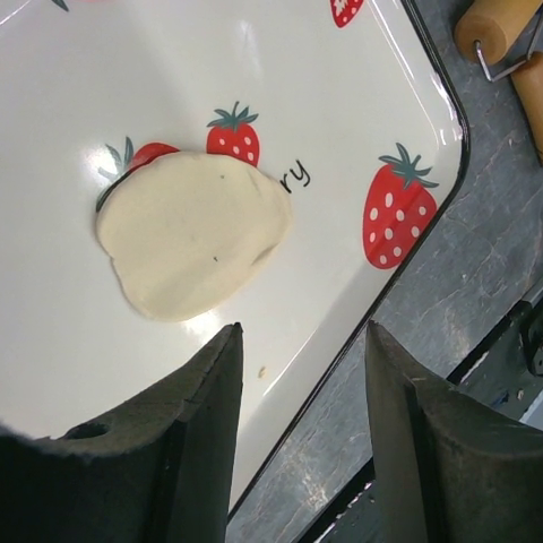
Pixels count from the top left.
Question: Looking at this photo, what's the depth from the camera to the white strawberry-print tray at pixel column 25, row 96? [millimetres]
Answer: The camera is 202 mm from the white strawberry-print tray at pixel column 25, row 96.

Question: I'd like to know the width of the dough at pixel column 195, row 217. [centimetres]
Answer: roughly 9.3 cm

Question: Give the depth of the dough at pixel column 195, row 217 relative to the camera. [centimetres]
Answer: 25.2 cm.

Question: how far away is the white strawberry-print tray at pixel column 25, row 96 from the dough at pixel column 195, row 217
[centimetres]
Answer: About 9.0 cm apart.

